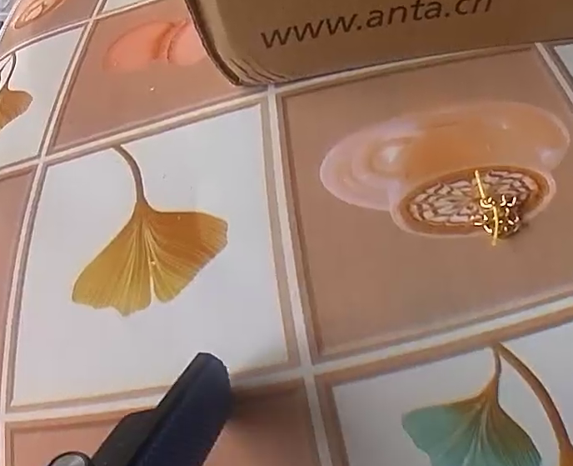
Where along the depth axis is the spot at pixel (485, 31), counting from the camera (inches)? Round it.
6 inches
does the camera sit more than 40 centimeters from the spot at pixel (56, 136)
no
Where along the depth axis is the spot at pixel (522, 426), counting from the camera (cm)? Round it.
10 centimeters
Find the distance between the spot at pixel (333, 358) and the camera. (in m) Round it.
0.12 meters
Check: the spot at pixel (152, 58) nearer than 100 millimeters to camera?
no
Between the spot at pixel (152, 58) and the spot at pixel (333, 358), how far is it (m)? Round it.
0.15 meters
